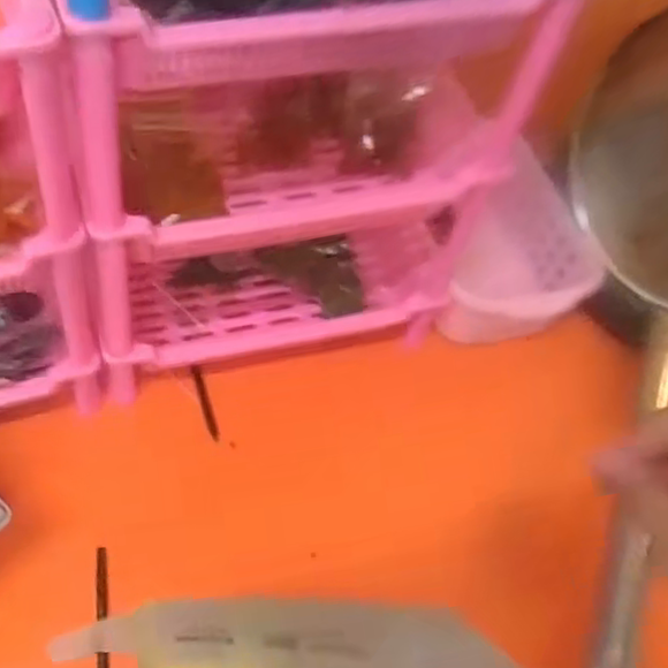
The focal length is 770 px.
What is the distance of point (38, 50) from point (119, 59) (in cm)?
4.9

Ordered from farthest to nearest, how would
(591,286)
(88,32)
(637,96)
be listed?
1. (637,96)
2. (591,286)
3. (88,32)

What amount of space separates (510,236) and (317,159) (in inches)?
10.06

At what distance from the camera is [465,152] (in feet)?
2.067

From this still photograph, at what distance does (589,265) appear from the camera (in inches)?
29.94

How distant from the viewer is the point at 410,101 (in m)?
0.636

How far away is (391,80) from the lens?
2.078ft

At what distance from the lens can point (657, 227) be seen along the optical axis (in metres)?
0.867

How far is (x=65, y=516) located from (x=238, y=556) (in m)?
0.144

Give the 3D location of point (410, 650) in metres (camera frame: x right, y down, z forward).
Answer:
(0.050, 0.208, 0.495)

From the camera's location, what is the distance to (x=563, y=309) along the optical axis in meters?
0.757

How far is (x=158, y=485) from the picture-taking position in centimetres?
61.0

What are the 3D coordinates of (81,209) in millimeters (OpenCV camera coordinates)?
(-159, -77, 480)

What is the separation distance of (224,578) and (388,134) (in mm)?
368

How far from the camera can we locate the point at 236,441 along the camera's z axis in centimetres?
65.7

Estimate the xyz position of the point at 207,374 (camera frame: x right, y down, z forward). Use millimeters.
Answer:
(-114, 37, 681)

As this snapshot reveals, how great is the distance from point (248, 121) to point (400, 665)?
42.1 cm

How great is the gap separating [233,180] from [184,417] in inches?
7.77

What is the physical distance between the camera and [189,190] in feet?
1.968

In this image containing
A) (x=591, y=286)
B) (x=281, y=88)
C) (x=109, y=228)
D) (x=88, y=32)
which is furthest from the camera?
(x=591, y=286)

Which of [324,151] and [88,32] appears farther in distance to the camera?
[324,151]

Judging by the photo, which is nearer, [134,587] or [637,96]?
[134,587]

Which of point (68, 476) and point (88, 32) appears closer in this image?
point (88, 32)
